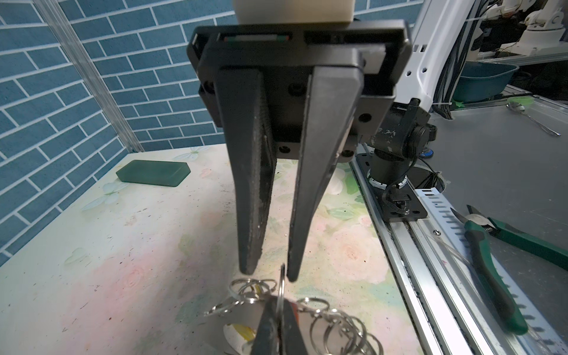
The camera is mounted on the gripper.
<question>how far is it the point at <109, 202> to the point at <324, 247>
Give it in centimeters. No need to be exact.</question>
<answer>52</answer>
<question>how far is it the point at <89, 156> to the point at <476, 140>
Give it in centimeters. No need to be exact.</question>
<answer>102</answer>
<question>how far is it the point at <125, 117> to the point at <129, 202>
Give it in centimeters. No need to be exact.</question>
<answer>36</answer>
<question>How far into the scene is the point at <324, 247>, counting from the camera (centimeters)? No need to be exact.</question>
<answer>32</answer>
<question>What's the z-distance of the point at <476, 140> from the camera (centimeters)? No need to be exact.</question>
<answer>47</answer>
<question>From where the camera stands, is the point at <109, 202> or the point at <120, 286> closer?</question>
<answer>point at <120, 286></answer>
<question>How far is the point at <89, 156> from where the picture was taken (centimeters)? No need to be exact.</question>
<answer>58</answer>
